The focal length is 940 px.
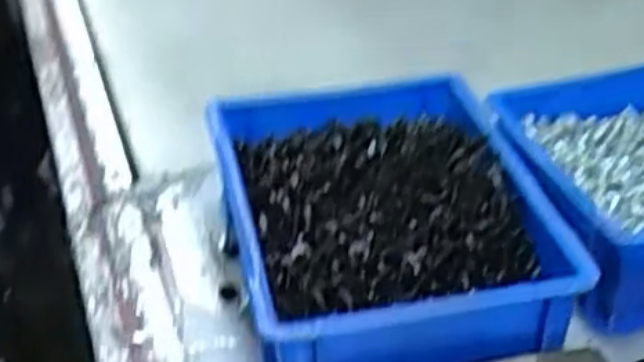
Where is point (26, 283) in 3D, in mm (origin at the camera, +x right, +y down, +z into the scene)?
(-368, 130, 1205)

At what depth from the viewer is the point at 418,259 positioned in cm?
40.4

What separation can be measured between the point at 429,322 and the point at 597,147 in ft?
0.610

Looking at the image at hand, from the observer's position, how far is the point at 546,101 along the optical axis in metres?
0.529

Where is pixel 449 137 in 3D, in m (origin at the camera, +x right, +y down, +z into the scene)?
(0.064, -0.022, 0.469)

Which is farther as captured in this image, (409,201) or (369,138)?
(369,138)

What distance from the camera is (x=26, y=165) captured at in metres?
0.999

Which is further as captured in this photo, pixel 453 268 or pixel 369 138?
pixel 369 138

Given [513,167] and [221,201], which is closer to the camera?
[513,167]

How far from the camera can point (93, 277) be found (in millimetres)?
495

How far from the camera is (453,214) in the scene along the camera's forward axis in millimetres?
423

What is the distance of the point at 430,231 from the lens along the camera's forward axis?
0.416 meters

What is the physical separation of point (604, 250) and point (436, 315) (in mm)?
95

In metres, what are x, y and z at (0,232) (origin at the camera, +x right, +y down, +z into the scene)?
(-0.370, 0.061, 1.118)

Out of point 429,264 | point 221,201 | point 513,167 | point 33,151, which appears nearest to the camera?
point 429,264

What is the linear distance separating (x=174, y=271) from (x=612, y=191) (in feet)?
0.773

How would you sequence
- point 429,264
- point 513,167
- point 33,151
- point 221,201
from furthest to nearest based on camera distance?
1. point 33,151
2. point 221,201
3. point 513,167
4. point 429,264

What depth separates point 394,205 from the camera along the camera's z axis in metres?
0.434

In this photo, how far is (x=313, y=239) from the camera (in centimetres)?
42.0

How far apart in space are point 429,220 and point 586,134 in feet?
0.473

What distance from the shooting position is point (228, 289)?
0.481m

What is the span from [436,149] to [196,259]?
0.143m

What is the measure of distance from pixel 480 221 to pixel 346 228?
0.061 m
